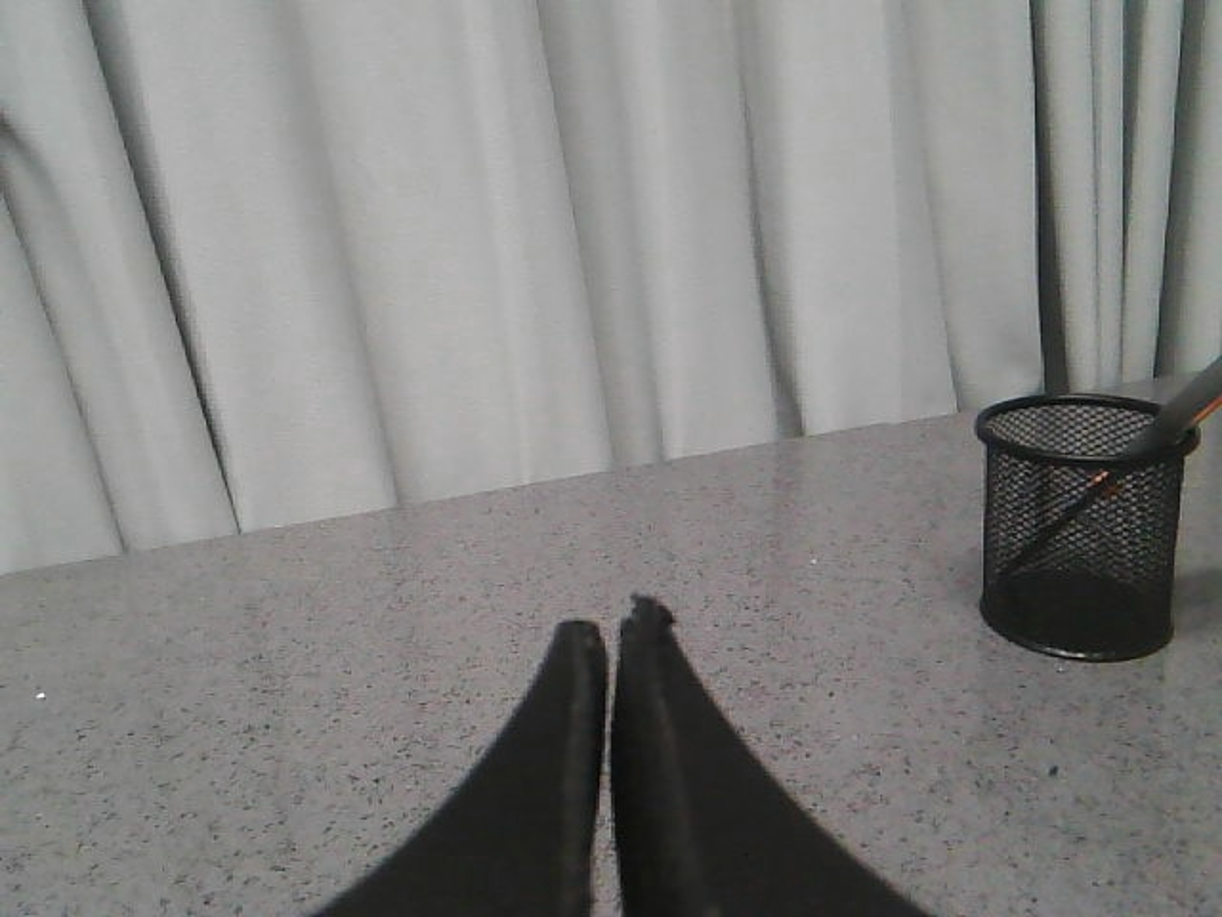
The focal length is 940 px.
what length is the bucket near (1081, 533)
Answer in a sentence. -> Measured end to end, the bucket near (1081, 533) is approximately 4.8in.
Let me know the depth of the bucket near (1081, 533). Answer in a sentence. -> In this image, the depth of the bucket near (1081, 533) is roughly 15.7in.
